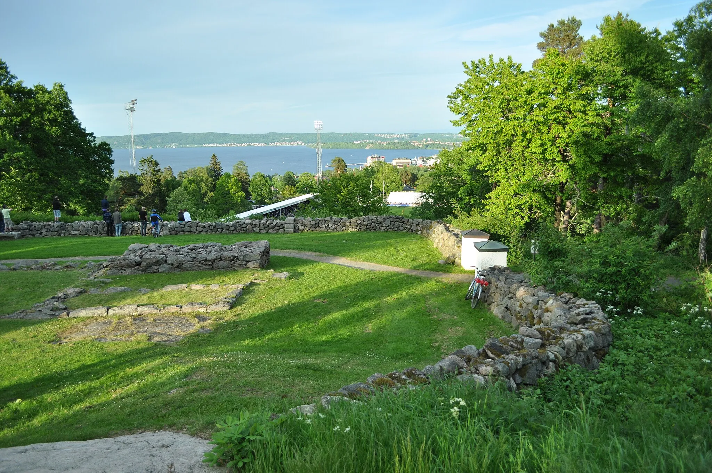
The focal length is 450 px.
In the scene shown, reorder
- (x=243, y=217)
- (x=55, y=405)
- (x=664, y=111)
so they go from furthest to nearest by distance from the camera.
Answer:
1. (x=243, y=217)
2. (x=664, y=111)
3. (x=55, y=405)

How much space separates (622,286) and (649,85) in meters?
11.7

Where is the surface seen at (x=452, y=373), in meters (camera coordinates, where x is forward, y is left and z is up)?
(5.92, -1.26, -1.78)

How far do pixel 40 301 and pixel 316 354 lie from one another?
8.75 meters

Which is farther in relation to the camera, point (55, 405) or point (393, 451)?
point (55, 405)

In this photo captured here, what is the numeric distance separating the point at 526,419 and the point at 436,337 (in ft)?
18.1

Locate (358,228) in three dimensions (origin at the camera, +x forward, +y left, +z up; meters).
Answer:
(25.84, -0.13, 0.44)

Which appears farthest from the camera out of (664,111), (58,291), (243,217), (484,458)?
(243,217)

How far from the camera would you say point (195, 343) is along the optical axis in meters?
9.87

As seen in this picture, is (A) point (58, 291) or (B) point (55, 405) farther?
(A) point (58, 291)

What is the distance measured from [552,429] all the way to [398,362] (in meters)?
4.85

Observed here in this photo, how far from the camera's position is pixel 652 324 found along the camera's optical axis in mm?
8312

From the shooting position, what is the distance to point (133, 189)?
72.8 m

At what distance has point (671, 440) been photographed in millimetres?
4016

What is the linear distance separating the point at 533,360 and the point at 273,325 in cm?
650

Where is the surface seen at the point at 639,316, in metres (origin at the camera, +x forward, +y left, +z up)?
(8.79, -5.49, -1.55)

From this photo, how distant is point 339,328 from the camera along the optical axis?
10.8 m

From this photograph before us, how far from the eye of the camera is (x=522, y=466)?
144 inches

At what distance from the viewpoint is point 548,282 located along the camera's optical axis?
10766 millimetres

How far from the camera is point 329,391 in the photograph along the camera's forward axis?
6.57m

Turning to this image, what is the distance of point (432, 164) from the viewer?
33.8 m

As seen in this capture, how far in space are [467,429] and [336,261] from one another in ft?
44.3

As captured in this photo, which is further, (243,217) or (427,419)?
(243,217)
